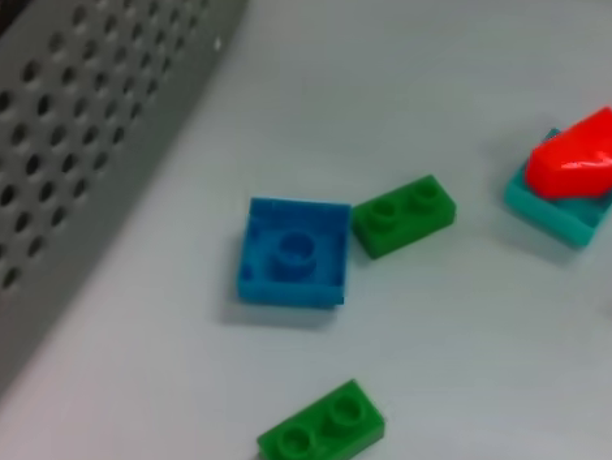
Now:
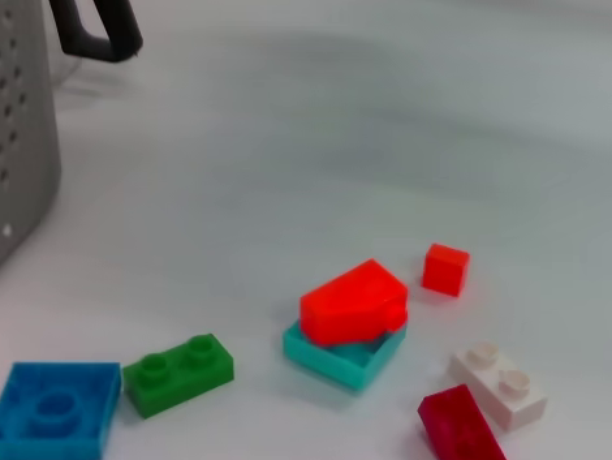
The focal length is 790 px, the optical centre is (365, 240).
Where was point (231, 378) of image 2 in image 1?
[451, 222]
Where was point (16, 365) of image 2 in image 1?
[253, 200]
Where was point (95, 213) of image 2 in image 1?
[289, 14]
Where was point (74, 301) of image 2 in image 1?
[285, 123]
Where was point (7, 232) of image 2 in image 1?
[217, 46]
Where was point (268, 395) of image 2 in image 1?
[489, 244]
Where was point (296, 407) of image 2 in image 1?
[518, 259]
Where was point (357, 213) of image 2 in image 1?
[567, 26]
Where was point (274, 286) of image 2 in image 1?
[483, 116]
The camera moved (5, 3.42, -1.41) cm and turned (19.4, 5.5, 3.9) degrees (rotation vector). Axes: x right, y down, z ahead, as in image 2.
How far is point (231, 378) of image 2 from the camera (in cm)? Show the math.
Match in image 1: (451, 222)
Lens distortion: small
With the camera's turn undone = (451, 222) rotated by (-19.4, -5.5, -3.9) degrees = (385, 494)
Disparity in x = 385 - 231 = 154 px
Pixels from centre = 385 - 365 = 20 px
Depth = (focal length * move right - pixels from centre * move ahead) / disparity = (790 * 5 - 20 * (-1.41)) / 154 = (3950 - (-28.2)) / 154 = 3978.2 / 154 = 25.8 cm
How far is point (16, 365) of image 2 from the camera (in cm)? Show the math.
Match in image 1: (253, 200)
Lens distortion: small
With the camera's turn undone = (253, 200) rotated by (-19.4, -5.5, -3.9) degrees = (174, 487)
Disparity in x = 174 - 16 = 158 px
Pixels from centre = 174 - 365 = -191 px
Depth = (focal length * move right - pixels from centre * move ahead) / disparity = (790 * 5 - (-191) * (-1.41)) / 158 = (3950 - 269.31) / 158 = 3680.69 / 158 = 23.3 cm
